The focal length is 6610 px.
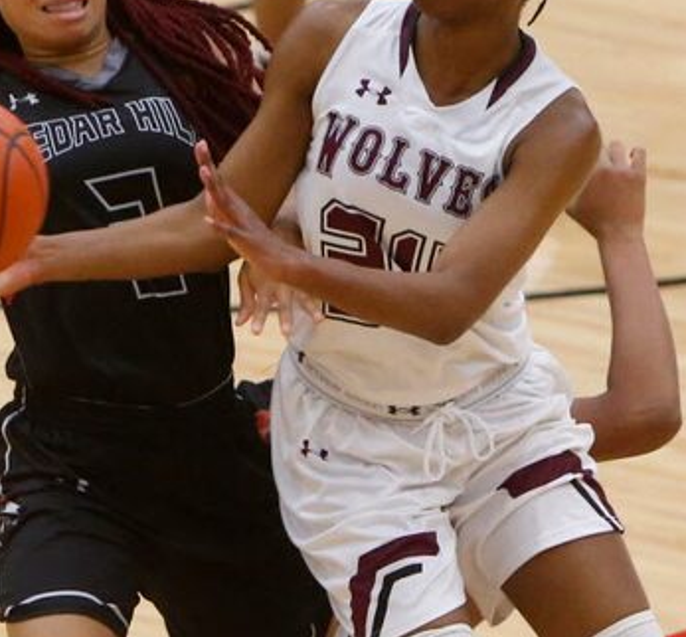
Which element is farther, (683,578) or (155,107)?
(683,578)

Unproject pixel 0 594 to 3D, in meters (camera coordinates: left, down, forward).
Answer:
(0.46, 0.37, 8.96)

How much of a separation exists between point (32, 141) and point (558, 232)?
28.6ft

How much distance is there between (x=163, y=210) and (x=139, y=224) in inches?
6.3

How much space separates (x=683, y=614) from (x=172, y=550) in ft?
11.1

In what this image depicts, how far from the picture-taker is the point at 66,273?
8542 millimetres

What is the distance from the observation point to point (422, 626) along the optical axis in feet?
28.6

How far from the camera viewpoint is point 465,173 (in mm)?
8787

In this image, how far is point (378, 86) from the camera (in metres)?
8.85

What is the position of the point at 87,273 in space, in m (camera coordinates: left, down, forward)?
(0.33, -0.06, 8.58)

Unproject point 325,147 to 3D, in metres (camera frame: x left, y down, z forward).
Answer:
(0.02, -0.23, 8.89)

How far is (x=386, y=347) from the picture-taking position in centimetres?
895

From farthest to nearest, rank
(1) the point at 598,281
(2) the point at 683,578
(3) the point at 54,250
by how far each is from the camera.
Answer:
(1) the point at 598,281 → (2) the point at 683,578 → (3) the point at 54,250

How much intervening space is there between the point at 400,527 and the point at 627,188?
0.83 metres

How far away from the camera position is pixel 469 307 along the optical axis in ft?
28.1

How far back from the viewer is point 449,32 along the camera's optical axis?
884 cm

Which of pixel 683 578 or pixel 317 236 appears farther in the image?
pixel 683 578

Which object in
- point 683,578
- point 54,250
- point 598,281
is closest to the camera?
point 54,250

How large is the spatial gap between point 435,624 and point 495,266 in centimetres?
50

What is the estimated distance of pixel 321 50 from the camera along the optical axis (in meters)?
8.94

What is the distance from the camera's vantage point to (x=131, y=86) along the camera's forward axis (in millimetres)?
9344

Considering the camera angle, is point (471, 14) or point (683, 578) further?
point (683, 578)

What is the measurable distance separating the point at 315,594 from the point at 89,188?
27.0 inches
